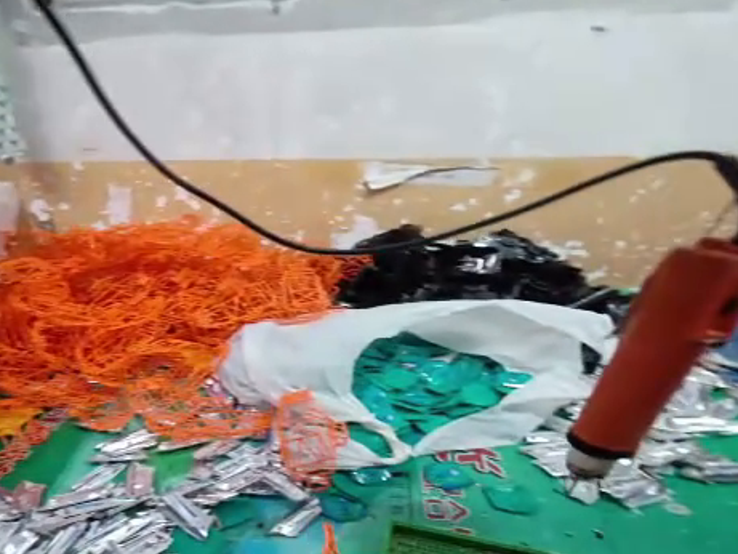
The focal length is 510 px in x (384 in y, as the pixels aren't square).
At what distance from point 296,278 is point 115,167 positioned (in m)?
0.522

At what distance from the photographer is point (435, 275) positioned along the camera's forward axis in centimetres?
83.5

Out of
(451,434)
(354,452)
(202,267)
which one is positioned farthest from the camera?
(202,267)

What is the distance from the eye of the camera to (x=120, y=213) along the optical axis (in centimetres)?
98.5

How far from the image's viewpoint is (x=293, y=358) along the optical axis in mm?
542

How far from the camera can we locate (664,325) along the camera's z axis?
1.052ft

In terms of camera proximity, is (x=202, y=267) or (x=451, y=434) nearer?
(x=451, y=434)

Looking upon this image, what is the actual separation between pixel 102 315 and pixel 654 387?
610mm

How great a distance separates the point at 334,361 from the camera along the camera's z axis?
1.761 feet

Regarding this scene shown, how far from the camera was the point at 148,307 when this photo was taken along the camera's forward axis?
0.680 metres

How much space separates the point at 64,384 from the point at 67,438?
0.351 feet

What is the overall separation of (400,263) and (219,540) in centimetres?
61.3

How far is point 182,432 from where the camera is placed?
1.656 feet

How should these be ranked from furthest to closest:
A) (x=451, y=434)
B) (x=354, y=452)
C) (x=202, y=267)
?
(x=202, y=267), (x=451, y=434), (x=354, y=452)

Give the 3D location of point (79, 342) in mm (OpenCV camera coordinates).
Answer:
(-376, 106, 605)

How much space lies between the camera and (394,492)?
442mm

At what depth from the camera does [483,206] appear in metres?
0.978

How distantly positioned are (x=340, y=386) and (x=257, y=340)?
0.137 meters

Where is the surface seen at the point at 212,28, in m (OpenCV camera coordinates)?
(-0.244, -0.488, 0.857)

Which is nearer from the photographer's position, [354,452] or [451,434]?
[354,452]

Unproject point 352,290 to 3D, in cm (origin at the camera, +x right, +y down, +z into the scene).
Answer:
(-2.6, 2.7, 77.6)

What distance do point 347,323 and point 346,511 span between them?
272 millimetres
